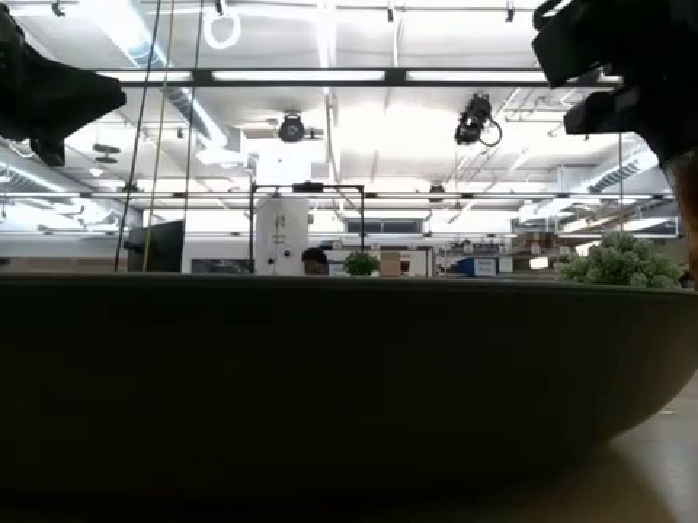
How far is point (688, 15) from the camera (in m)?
0.252
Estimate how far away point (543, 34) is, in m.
0.280
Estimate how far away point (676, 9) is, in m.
0.251
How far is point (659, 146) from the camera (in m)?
0.290
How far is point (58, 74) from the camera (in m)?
0.395
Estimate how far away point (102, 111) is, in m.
0.432
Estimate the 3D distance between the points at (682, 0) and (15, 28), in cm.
51.4
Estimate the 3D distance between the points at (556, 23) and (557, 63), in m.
0.022
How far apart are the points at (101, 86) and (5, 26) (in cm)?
10.4
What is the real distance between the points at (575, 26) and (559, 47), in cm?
1.7
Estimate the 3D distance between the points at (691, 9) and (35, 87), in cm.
45.5
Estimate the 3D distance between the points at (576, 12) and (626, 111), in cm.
7.8
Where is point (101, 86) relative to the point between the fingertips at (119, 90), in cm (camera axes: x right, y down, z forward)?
-0.7, 0.3, -2.0
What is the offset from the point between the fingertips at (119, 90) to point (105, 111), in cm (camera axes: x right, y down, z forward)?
-1.7, 1.6, 0.8
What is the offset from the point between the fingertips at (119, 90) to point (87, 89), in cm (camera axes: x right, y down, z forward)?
-1.5, 0.8, -2.6
